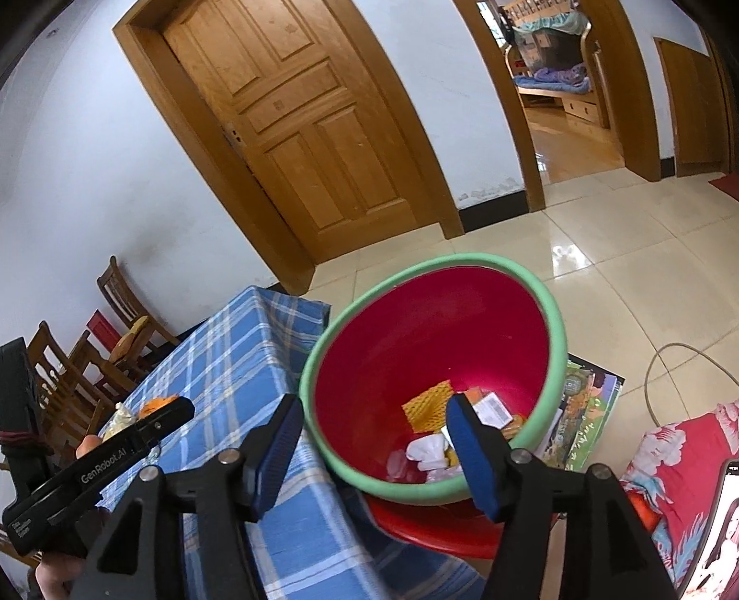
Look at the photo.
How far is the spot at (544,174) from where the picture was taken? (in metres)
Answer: 1.446
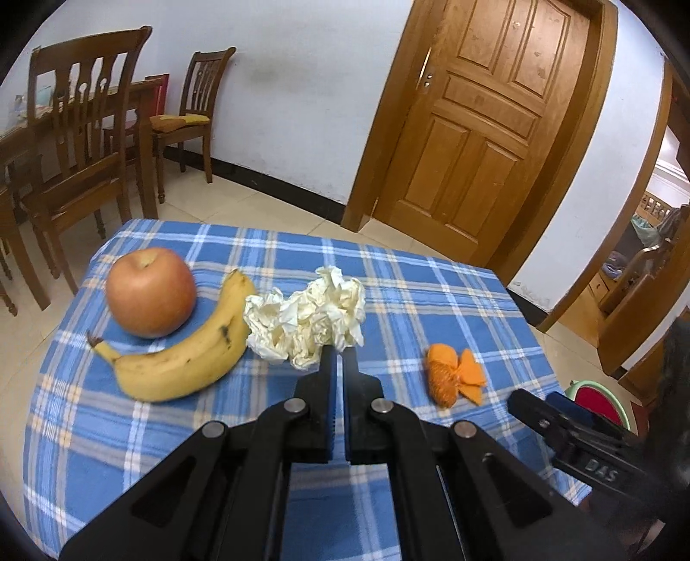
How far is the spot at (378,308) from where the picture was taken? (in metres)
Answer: 0.263
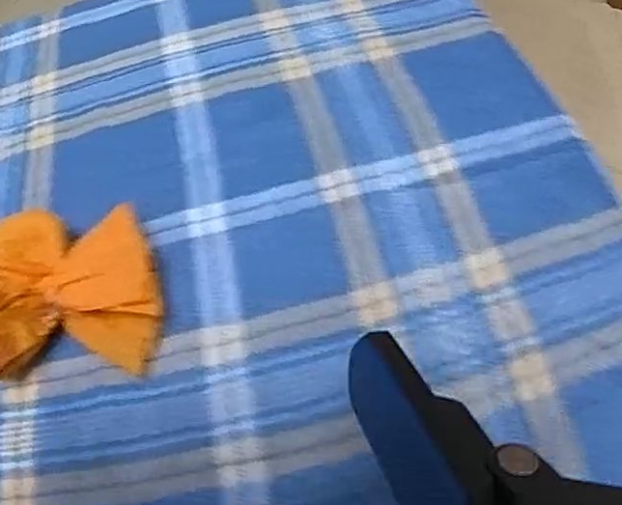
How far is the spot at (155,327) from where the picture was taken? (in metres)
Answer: 0.174
